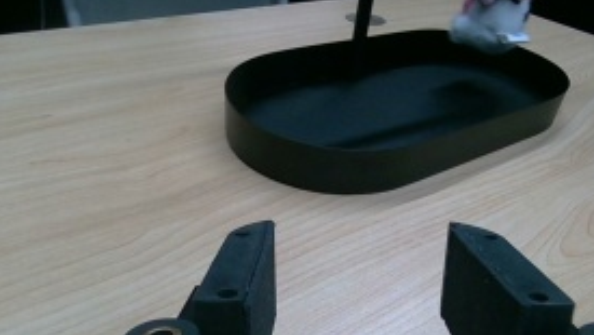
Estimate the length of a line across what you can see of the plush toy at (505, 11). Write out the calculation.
True size ≈ 4.9 cm
Edge pixels: (466, 1), (527, 17)
Apparent size = √((527 − 466)² + (17 − 1)²) = 63 px
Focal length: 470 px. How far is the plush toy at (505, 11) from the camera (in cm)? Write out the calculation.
Distance from the camera = focal length × true size / apparent size = 470 × 4.9 / 63 = 36.6 cm
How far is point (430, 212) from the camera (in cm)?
27.4
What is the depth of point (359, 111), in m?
0.363
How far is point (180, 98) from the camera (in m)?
0.362
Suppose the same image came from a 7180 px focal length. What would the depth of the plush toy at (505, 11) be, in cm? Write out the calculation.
Distance from the camera = focal length × true size / apparent size = 7180 × 4.9 / 63 = 558.4 cm
